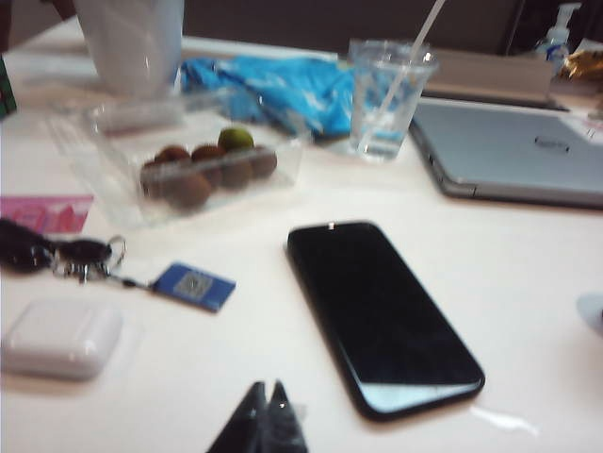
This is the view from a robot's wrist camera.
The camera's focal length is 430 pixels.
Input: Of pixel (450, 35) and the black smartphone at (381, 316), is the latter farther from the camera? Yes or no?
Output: no
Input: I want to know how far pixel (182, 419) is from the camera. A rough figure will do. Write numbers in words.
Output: twenty-two centimetres
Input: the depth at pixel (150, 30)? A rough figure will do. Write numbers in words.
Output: fifty centimetres
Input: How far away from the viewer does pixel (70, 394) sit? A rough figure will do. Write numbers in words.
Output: twenty-three centimetres
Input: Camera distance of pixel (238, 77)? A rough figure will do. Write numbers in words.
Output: fifty-six centimetres
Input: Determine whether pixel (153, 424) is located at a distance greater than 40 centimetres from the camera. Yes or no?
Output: no
